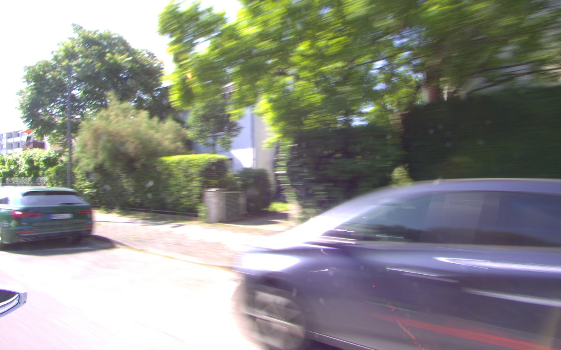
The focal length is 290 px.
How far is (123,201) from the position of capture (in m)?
13.0

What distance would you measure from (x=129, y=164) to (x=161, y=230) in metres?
5.36

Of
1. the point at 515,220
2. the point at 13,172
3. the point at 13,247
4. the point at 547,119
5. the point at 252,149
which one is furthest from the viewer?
the point at 13,172

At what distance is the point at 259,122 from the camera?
693 inches

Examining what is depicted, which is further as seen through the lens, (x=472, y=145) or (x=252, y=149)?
(x=252, y=149)

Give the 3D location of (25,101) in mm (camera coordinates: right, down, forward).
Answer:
(-15077, -4476, 16920)

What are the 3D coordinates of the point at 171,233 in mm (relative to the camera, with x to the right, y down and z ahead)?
(-3133, 1459, 8197)

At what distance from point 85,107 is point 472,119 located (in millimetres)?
18895

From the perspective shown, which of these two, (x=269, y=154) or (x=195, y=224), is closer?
(x=195, y=224)

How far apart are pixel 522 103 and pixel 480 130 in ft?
2.52

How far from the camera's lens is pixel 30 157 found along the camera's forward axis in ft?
66.7

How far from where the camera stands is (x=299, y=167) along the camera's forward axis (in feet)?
24.9

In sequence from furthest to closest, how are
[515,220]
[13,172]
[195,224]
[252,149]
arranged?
[13,172] > [252,149] > [195,224] > [515,220]

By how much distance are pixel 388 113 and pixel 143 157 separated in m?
10.8

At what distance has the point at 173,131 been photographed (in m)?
14.3

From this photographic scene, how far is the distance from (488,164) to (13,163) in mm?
33112

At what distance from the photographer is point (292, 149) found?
301 inches

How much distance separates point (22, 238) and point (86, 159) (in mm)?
7222

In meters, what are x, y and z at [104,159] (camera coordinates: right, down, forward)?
(-7.95, -0.93, 12.91)

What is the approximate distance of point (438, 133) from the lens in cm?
609

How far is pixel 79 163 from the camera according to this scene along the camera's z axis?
15592mm

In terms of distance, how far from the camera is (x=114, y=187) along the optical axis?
1326cm

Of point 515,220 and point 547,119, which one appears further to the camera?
point 547,119
